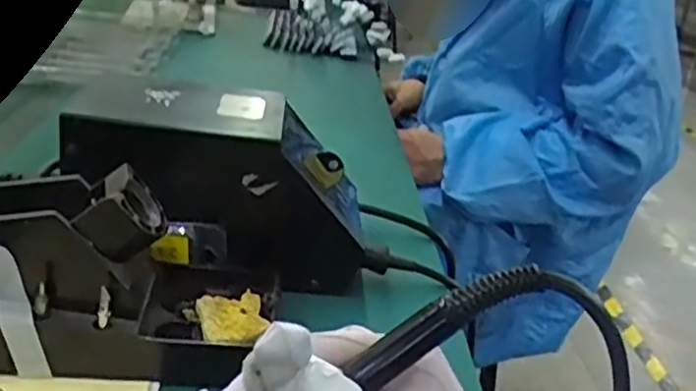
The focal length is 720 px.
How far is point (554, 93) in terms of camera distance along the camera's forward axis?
1.078m

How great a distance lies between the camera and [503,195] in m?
1.014

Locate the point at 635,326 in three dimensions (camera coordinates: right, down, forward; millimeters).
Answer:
(800, 365, 2007)

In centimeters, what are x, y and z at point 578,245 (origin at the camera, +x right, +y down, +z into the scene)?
(34.1, 7.3, 106.6)

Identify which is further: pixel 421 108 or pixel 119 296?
pixel 421 108

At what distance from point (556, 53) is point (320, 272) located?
74.1 cm

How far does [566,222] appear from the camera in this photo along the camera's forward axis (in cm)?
103.6

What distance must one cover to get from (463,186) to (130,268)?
0.705 metres

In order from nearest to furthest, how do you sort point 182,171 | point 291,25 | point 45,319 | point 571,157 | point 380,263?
point 45,319
point 182,171
point 380,263
point 571,157
point 291,25

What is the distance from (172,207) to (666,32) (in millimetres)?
899

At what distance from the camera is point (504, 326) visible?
1.160m

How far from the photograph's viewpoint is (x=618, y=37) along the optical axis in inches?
38.56

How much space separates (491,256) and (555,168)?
0.179 meters

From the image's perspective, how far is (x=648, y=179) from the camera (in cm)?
96.5

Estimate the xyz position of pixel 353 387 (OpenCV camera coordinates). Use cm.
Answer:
(0.2, 5.8, 21.9)

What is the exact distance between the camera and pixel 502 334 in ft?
3.756

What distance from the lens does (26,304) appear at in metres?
0.355

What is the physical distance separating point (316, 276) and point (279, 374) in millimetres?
256

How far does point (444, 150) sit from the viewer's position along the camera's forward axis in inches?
41.03

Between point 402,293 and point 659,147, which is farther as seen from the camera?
point 659,147

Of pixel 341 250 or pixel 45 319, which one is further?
pixel 341 250

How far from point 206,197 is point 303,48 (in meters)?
0.738

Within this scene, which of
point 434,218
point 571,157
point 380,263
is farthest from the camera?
point 434,218
